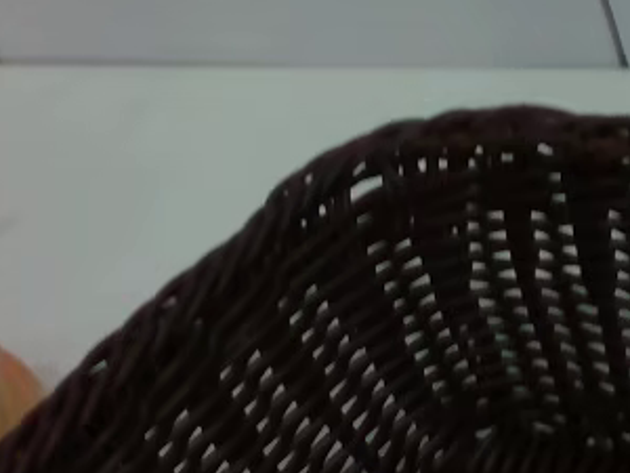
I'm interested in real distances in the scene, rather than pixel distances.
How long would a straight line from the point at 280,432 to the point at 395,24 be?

The Euclidean distance from the point at 280,432 to the point at 395,24 measures 234 mm.

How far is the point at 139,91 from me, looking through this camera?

The point at 139,91 is at a depth of 629 mm.

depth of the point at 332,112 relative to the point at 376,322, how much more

From the camera, the point at 332,112 is more distant than the point at 376,322 by 181 mm.

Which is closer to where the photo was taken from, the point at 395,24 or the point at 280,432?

Between the point at 395,24 and the point at 280,432, the one that comes first in depth is the point at 280,432.

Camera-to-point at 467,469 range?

By my estimate, the point at 467,469 is 357 mm from the camera.

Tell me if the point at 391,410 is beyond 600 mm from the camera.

No.

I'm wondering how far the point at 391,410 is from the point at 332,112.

The point at 332,112 and the point at 391,410 sit about 202 mm from each other.

